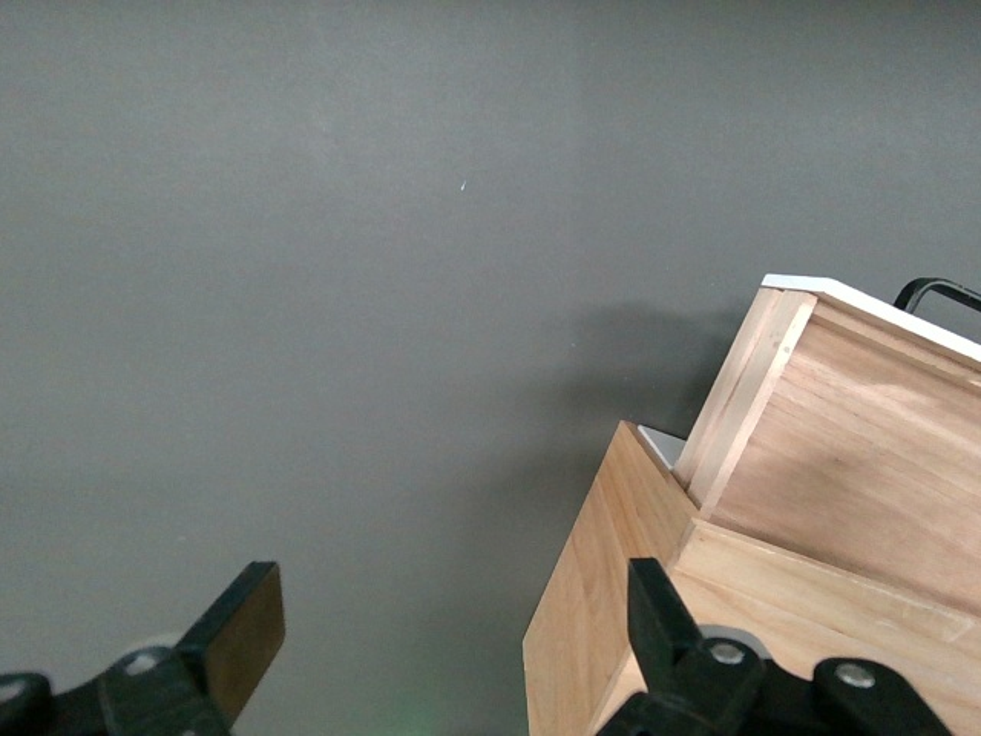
(1) Distance the end effector must still advance to draw level with the black handle at pixel (917, 287), in cm? Round it. Leave out the unit.
Solution: 23
(2) What's the sideways correction so the jaws line up with the black handle at pixel (917, 287), in cm? Round it. Leave out the unit. Use signs: + is right.
Solution: 28
